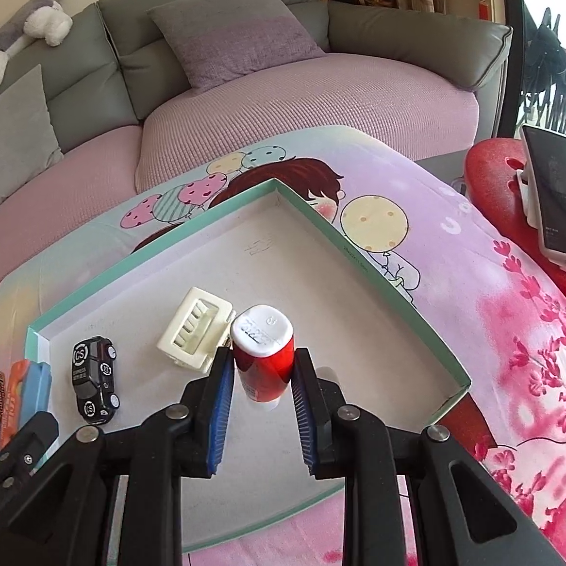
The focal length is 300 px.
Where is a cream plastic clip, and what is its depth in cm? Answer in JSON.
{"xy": [197, 328], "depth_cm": 19.5}
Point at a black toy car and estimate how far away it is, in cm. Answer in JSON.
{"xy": [94, 379], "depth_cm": 18.6}
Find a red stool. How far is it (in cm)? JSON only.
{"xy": [491, 168], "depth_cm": 26.2}
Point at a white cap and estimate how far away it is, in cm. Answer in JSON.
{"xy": [263, 353], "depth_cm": 9.5}
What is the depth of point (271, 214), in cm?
27.5
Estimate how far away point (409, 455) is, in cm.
6.2
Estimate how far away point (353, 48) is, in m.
0.708
